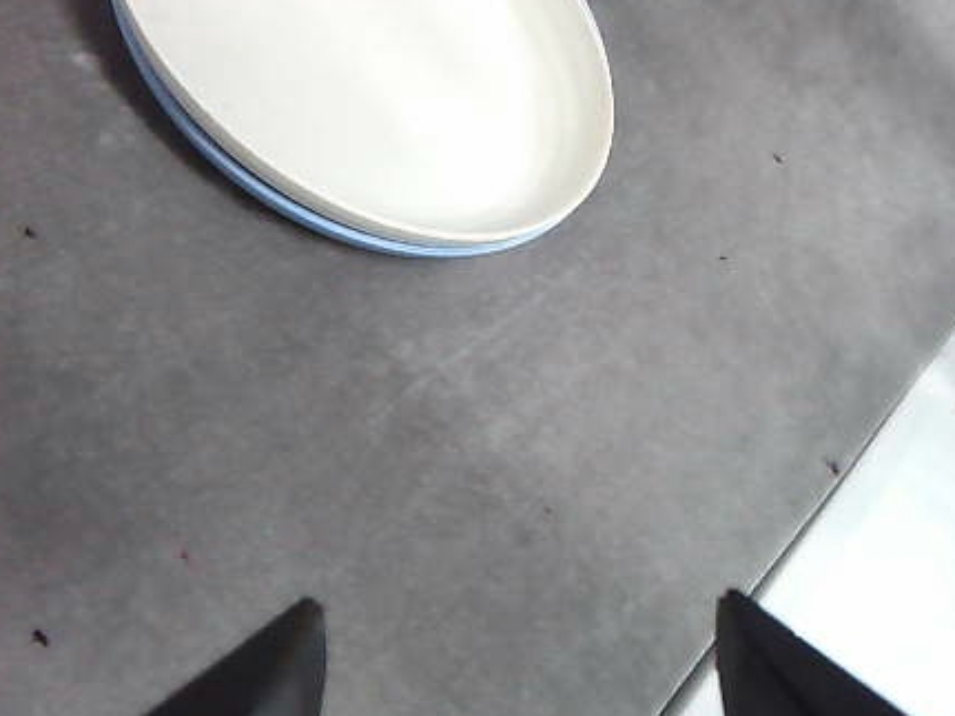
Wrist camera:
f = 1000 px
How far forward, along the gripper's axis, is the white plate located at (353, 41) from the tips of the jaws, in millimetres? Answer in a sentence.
In the pointing direction, the distance still to close between the jaws and the white plate located at (353, 41) is 313 mm.
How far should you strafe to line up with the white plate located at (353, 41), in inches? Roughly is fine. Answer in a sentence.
In the left-right direction, the white plate located at (353, 41) is displaced from the claw by 3 in left.
